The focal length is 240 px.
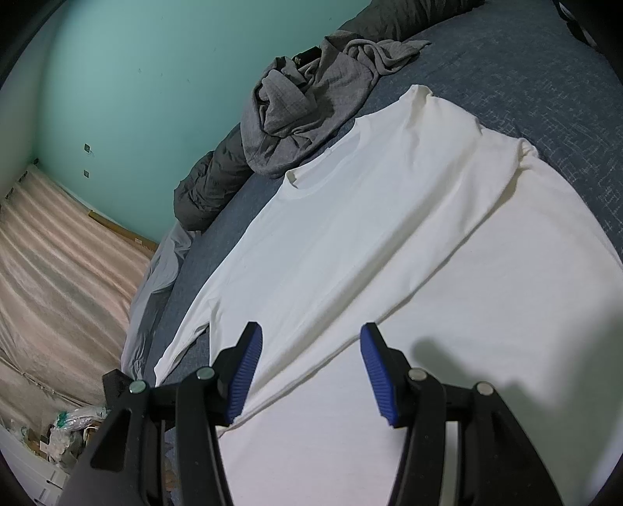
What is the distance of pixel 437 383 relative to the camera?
6.9 cm

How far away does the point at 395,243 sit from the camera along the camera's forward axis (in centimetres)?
19.0

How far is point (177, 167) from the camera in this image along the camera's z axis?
122.9 centimetres

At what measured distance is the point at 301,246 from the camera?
30.7 centimetres

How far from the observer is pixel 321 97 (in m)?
0.516

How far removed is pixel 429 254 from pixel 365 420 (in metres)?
0.125

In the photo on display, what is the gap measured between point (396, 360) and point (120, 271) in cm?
202.6

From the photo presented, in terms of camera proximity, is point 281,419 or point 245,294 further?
point 245,294

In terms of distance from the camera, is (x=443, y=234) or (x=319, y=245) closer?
(x=443, y=234)

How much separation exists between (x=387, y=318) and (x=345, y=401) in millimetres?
69

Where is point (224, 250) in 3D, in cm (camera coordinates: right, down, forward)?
(-24.1, -4.6, 63.2)

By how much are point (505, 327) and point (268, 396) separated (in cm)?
21.6

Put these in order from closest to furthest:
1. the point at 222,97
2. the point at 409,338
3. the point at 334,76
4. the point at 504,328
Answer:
1. the point at 504,328
2. the point at 409,338
3. the point at 334,76
4. the point at 222,97

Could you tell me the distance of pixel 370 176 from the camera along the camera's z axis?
0.262 meters

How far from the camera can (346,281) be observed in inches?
8.34

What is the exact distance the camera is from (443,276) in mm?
144

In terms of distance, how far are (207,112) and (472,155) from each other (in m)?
1.283

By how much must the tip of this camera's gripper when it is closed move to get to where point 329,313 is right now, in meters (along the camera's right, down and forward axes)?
(0.015, 0.005, 0.081)

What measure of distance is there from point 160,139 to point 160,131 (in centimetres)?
5.7

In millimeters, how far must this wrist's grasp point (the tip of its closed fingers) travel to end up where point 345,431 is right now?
84

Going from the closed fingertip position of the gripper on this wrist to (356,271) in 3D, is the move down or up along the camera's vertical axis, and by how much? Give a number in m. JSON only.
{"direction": "up", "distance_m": 0.033}

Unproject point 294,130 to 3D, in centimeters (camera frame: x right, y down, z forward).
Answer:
(-4.0, -33.9, 52.9)

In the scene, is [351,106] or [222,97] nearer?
[351,106]

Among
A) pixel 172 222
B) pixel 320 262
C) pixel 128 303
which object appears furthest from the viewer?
pixel 172 222

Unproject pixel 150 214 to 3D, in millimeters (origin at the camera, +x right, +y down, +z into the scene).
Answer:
(-1244, -406, 1521)

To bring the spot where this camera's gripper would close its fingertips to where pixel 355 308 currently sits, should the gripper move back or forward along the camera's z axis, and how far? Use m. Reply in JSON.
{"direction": "forward", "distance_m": 0.060}

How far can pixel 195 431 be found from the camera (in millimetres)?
50
